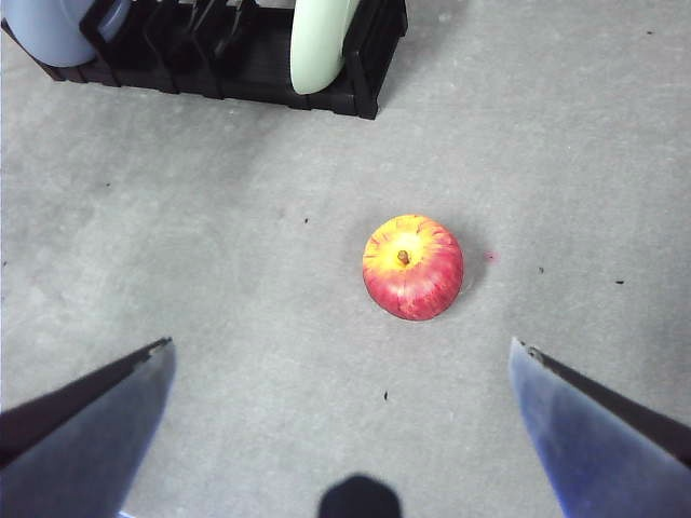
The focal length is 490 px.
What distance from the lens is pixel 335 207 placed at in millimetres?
425

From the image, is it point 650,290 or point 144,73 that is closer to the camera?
point 650,290

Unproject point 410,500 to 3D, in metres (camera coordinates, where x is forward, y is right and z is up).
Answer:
(0.320, 0.037, -0.159)

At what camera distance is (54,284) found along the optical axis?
44.7 cm

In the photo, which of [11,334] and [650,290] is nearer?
[650,290]

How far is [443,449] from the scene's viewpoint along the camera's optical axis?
0.328 metres

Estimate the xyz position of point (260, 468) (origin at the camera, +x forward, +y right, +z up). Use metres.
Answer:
(0.347, -0.066, -0.150)

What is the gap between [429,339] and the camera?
14.21 inches

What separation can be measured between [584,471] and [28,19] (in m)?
0.542

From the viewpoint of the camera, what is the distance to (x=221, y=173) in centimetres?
46.4

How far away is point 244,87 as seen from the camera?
482 millimetres

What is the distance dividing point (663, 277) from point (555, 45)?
9.28 inches

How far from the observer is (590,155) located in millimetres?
396

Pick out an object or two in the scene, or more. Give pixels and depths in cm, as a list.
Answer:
- apple (412, 267): 32.2 cm

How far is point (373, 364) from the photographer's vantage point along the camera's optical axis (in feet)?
1.187

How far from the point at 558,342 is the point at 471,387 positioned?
2.71 inches

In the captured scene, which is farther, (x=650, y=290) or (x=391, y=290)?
(x=650, y=290)

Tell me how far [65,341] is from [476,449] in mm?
347
